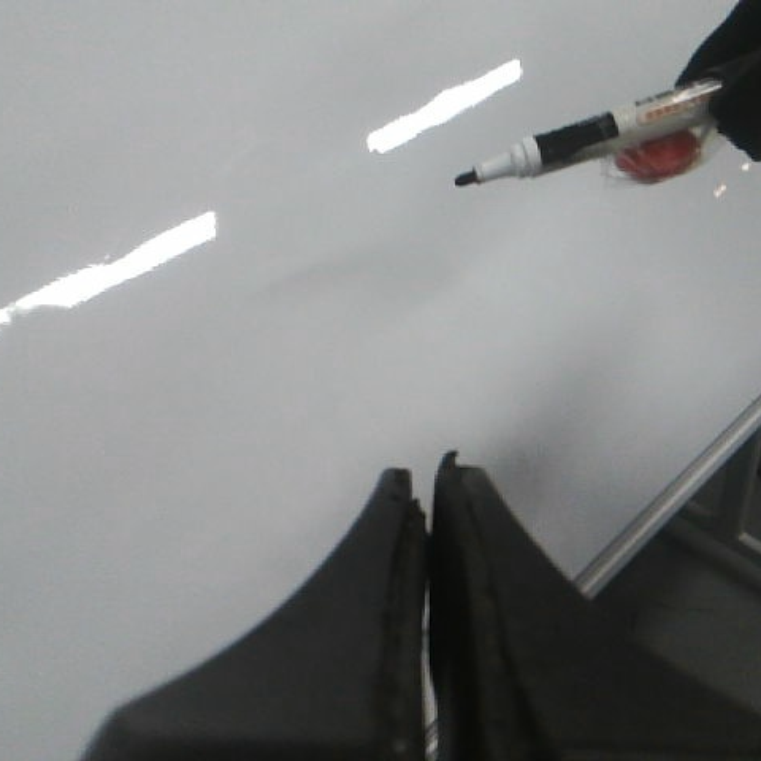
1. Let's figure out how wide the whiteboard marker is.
1.3 centimeters.
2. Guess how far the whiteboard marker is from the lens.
26.4 centimeters.
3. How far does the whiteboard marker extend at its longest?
9.1 centimeters.
